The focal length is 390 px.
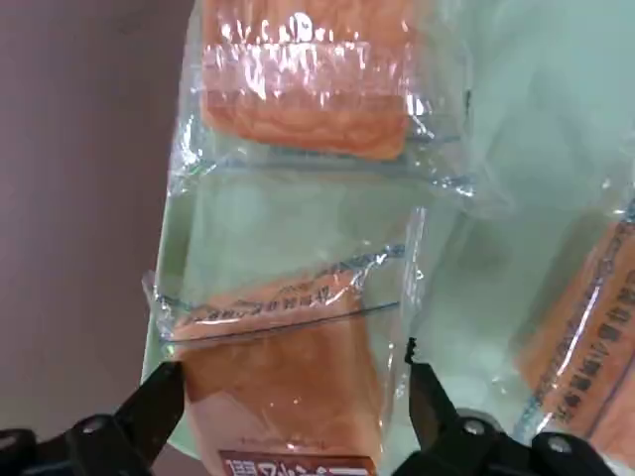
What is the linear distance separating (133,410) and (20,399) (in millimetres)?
190

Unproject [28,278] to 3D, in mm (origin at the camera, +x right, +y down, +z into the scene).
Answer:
(-163, 19, 214)

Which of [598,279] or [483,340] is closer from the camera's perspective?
[598,279]

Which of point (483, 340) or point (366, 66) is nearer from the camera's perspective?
point (366, 66)

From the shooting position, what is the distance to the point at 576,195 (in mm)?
152

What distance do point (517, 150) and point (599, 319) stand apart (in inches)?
2.72

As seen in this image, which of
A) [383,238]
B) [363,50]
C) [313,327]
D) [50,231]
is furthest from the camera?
[50,231]

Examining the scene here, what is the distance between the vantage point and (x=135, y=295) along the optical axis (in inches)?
7.97

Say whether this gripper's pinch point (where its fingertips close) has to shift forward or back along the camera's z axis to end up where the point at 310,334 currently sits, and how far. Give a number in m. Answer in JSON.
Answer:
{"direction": "back", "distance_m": 0.022}

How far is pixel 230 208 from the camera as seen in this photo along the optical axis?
0.180 m

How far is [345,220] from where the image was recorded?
0.172 meters

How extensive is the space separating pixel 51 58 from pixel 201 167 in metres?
0.093

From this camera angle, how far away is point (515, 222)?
0.159 metres

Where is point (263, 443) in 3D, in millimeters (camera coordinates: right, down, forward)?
(-20, 73, 140)

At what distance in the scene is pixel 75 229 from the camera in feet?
0.659

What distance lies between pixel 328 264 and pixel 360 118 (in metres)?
0.077

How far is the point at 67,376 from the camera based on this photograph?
0.223 m

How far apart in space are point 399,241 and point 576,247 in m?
0.071

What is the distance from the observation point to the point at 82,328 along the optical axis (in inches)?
8.42

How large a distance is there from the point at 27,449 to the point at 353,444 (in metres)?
0.096

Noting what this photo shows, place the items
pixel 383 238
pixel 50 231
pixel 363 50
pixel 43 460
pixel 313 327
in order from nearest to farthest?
pixel 43 460 → pixel 363 50 → pixel 313 327 → pixel 383 238 → pixel 50 231

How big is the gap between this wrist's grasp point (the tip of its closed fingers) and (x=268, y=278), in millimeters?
48

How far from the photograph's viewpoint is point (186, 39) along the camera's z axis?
0.553 ft

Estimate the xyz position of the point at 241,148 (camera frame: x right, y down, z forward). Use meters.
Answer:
(-0.035, -0.043, 0.172)

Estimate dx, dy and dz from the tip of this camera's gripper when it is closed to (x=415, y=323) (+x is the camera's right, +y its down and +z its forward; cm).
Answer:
(5.2, -1.4, 2.0)

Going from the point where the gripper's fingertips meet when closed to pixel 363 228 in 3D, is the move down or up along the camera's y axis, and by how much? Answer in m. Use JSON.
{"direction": "up", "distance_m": 0.057}
